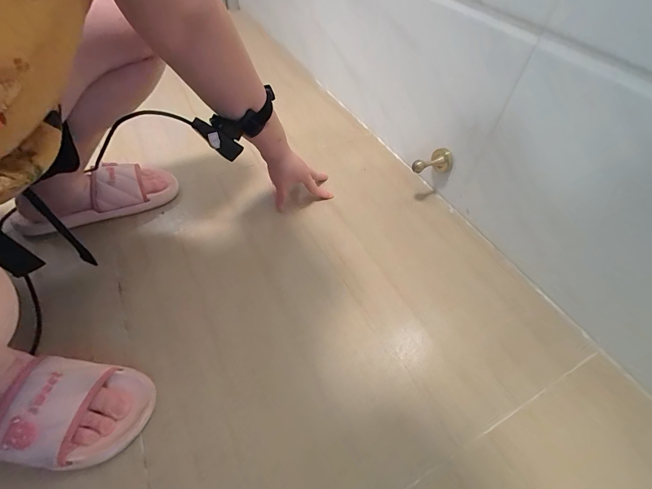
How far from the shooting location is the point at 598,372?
43.9 cm

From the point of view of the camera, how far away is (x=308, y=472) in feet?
1.155

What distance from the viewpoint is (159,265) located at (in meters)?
0.528

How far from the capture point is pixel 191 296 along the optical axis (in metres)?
0.492

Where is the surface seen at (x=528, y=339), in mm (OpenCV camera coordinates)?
(293, 138, 461)

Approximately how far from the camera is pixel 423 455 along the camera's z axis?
0.369 m

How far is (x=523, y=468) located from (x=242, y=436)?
32.6 centimetres

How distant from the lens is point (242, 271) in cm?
51.4

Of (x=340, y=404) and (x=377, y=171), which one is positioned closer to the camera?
(x=340, y=404)

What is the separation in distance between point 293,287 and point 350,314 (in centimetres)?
9.7

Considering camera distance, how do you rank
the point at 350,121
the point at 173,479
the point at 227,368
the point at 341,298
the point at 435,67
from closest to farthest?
the point at 173,479, the point at 227,368, the point at 341,298, the point at 435,67, the point at 350,121

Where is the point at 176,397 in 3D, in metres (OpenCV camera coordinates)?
(-0.187, 0.191, 0.398)

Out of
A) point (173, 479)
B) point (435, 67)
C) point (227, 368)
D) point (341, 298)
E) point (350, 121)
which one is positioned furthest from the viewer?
point (350, 121)

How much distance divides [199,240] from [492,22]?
0.547 meters

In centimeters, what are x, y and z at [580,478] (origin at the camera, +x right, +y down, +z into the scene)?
(29.1, 26.7, 36.4)

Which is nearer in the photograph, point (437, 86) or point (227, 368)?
point (227, 368)

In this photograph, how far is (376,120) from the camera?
728 millimetres

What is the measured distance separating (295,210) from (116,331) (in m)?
0.339

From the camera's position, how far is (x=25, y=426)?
323mm

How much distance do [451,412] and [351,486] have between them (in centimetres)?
15.0

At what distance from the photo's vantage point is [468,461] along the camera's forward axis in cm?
36.7

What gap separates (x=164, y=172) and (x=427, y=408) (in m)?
0.613

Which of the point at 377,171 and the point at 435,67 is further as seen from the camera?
the point at 377,171
